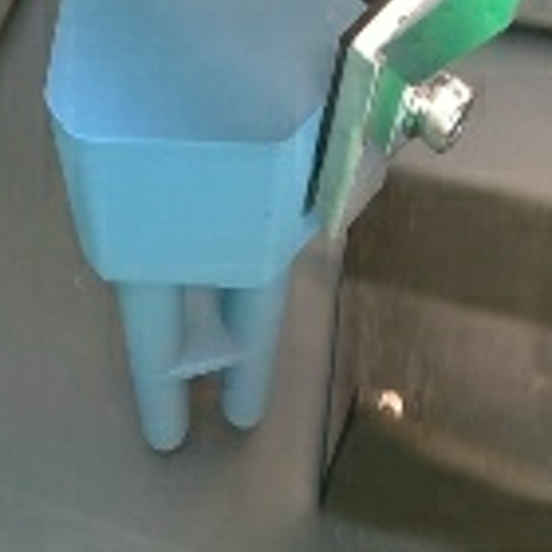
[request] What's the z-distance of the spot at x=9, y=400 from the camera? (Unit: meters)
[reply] 0.251 meters.
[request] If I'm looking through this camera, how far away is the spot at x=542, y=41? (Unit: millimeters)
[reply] 366 millimeters.
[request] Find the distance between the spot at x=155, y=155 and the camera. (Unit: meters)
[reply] 0.136 meters.
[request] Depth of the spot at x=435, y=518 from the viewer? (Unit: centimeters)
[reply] 22.9 centimeters.
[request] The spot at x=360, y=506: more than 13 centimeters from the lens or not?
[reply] Yes.
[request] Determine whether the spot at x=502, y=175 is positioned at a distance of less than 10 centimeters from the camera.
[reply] No.
